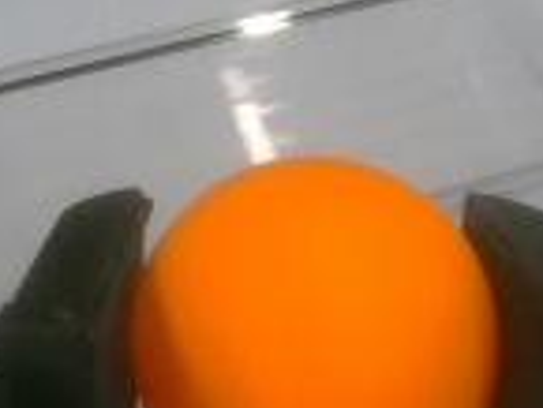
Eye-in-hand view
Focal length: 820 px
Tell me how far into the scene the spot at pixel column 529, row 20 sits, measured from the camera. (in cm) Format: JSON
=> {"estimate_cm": 23.9}
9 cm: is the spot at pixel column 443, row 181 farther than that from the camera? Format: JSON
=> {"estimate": true}
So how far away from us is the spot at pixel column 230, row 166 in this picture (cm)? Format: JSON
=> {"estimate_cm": 20.8}
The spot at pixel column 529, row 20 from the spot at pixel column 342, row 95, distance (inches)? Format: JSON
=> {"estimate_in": 2.5}
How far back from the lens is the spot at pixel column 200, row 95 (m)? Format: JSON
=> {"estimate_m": 0.220}
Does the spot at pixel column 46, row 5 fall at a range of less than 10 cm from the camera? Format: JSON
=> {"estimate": false}
